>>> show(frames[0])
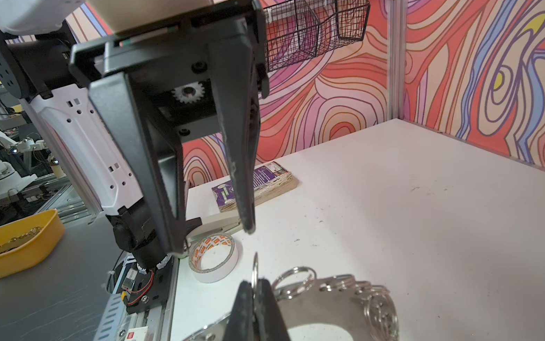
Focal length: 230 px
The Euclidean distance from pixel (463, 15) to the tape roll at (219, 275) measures 0.740 metres.
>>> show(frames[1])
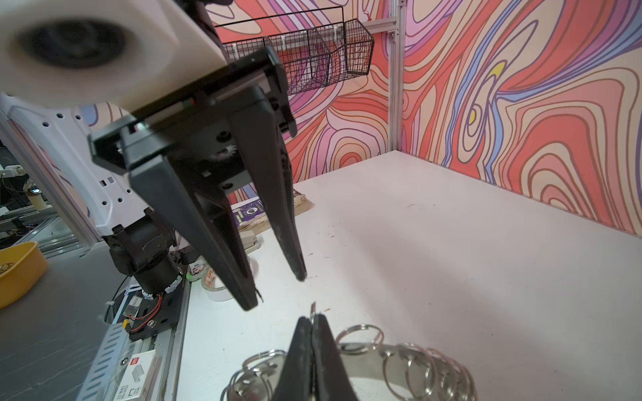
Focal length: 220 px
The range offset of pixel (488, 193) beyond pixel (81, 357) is 0.183 metres.
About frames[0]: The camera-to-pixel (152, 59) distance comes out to 0.108 metres.
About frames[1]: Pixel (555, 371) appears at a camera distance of 0.240 metres.
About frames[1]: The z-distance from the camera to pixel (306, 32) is 0.593 metres.
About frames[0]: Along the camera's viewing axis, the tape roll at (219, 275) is 0.411 metres out.
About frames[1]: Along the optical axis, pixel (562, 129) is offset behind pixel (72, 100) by 0.372 metres.
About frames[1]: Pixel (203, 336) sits 0.340 metres from the camera.
